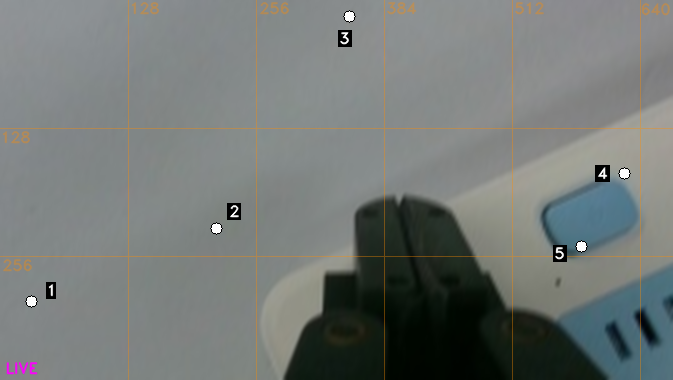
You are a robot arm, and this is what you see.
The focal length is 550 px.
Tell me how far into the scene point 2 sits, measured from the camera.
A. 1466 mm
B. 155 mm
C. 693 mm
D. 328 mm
B.
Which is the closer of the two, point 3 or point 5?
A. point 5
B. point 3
A.
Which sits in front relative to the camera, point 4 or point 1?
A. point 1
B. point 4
B.
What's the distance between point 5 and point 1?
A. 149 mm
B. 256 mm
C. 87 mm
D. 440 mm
A.
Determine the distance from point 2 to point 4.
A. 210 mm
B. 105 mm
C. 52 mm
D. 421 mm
B.
